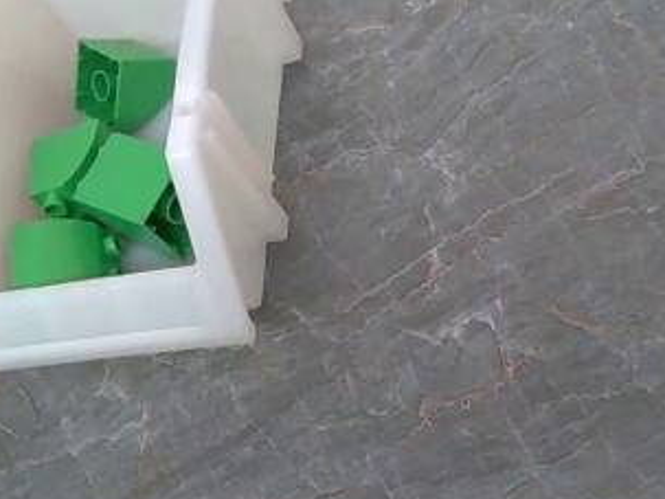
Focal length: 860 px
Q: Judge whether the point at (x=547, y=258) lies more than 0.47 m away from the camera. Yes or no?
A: no
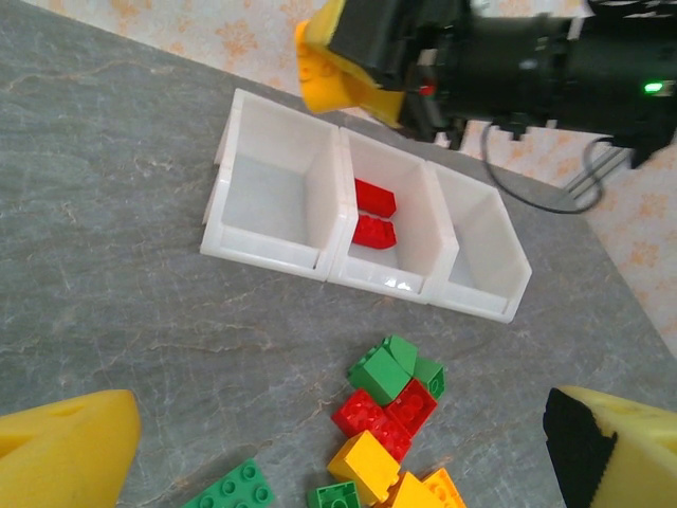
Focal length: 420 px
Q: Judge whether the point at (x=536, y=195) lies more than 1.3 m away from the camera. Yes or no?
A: no
